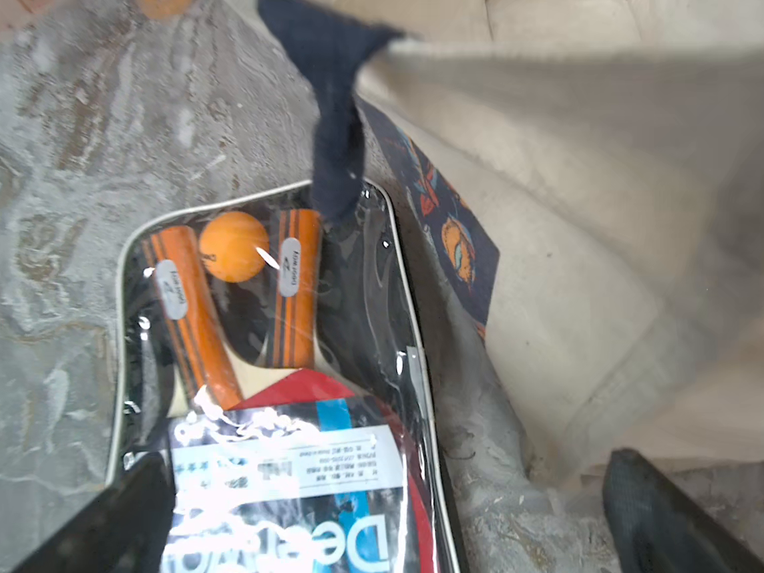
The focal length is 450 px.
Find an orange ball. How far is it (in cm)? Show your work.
Location: (234, 237)
Edge pixels: (225, 280), (240, 211)
Span in pixels = sqrt((240 - 225)**2 + (280 - 211)**2) = 71 px
True span ~ 4.0 cm
Depth = focal length * true span / span in pixels = 450 * 4.0 / 71 = 25.4 cm
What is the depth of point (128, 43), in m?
0.381
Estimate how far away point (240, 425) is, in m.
0.233
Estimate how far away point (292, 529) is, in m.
0.216
